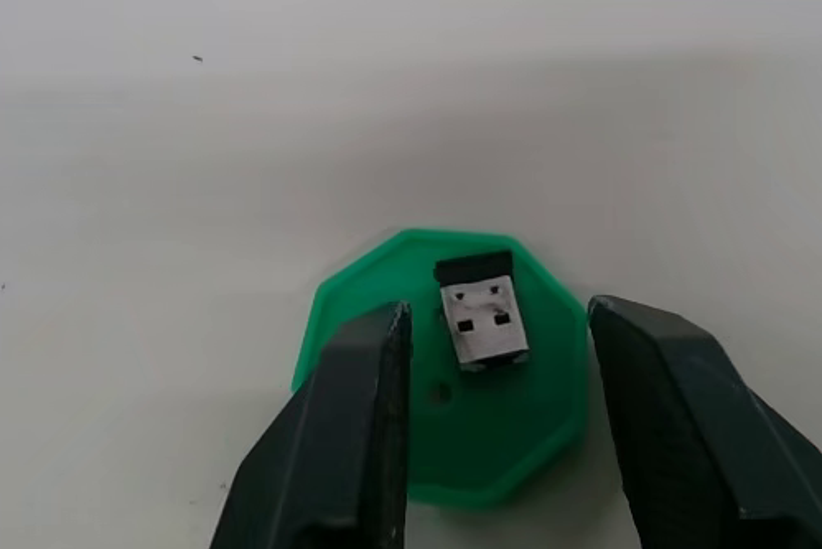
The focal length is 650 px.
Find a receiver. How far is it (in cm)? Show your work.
Position in the image: (481, 315)
Opposite edges: (471, 256), (492, 368)
Span in pixels = sqrt((492 - 471)^2 + (368 - 256)^2) = 114 px
Actual span ≈ 2.0 cm
Distance = focal length * actual span / span in pixels = 650 * 2.0 / 114 = 11.4 cm
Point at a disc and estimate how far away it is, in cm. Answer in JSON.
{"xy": [457, 370], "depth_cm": 10.6}
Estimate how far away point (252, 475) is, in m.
0.064
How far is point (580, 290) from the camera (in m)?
0.119
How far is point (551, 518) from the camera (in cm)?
9.6
